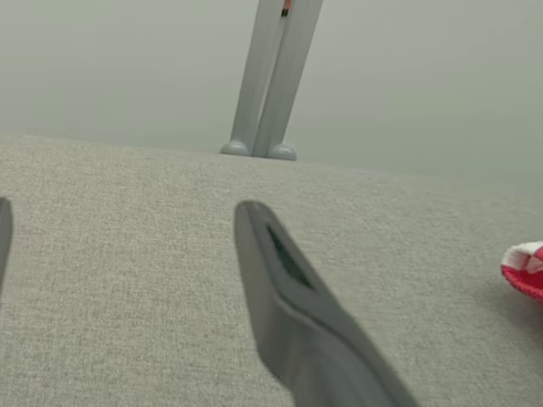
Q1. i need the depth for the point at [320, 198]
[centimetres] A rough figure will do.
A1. 42

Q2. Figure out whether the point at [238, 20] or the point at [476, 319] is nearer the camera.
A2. point at [476, 319]

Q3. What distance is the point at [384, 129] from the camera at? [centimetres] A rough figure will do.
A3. 83

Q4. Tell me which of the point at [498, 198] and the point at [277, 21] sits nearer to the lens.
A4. point at [498, 198]

